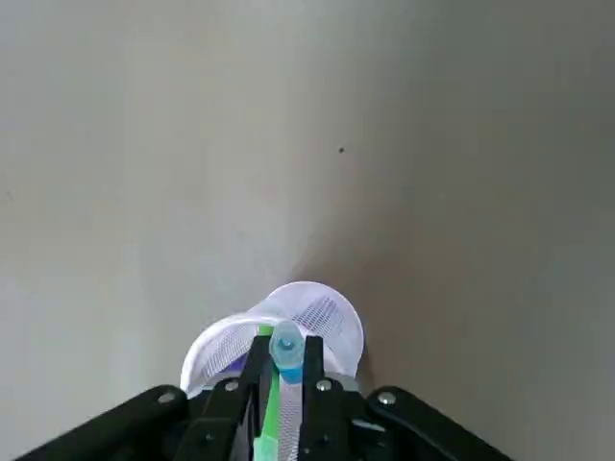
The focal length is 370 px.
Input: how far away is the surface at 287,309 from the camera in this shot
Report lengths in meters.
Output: 0.21 m
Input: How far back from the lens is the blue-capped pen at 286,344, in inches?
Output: 6 in
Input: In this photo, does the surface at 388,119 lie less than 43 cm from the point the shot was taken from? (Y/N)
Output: Y
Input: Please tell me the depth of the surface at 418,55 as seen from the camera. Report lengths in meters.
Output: 0.24 m
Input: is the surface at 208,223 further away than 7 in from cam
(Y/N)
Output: Y
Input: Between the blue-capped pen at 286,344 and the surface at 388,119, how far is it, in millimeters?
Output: 168 mm
